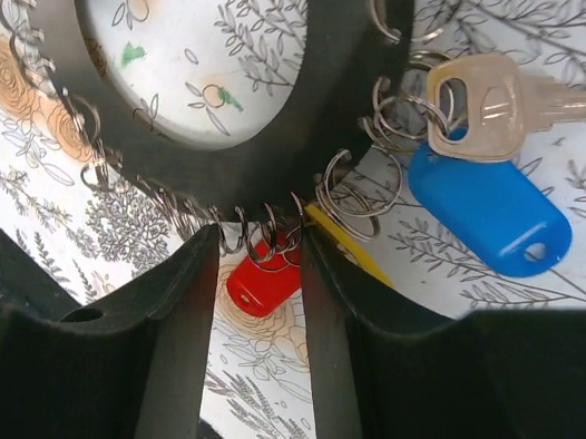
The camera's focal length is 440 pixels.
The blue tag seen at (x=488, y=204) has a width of 2.2 centimetres.
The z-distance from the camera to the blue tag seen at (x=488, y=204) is 10.7 centimetres.
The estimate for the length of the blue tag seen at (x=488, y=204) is 4.5 centimetres.
